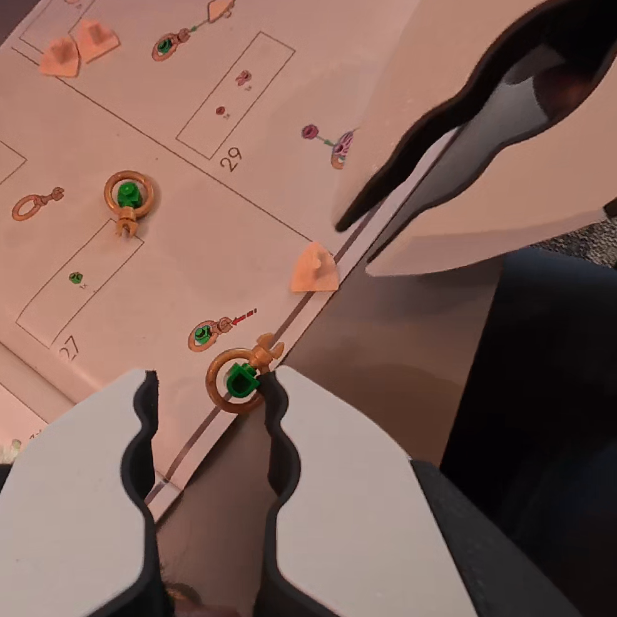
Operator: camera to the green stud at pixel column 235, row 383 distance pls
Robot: 14.1 cm
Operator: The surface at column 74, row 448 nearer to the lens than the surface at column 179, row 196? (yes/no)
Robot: yes
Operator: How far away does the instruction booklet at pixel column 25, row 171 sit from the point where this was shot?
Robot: 19.9 cm
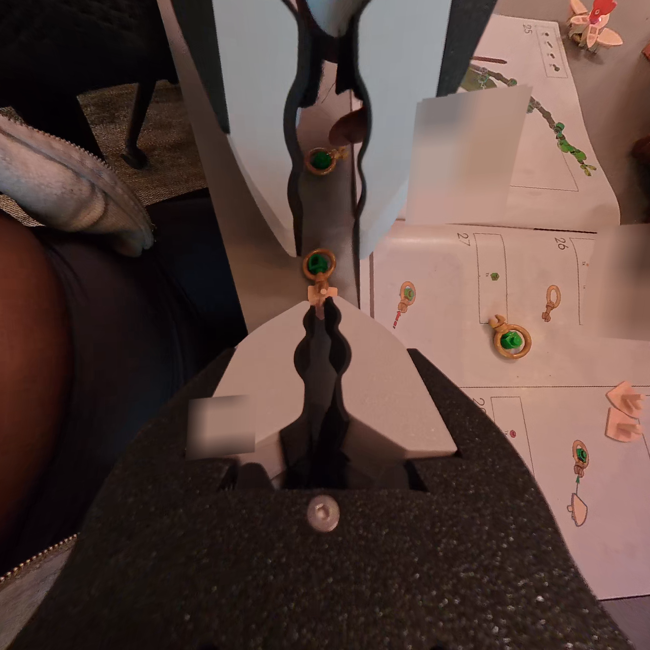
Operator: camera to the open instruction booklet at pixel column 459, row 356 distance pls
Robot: 15.0 cm
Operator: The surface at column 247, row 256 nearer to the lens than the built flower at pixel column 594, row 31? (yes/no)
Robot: yes
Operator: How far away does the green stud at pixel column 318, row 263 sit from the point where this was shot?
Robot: 15.0 cm
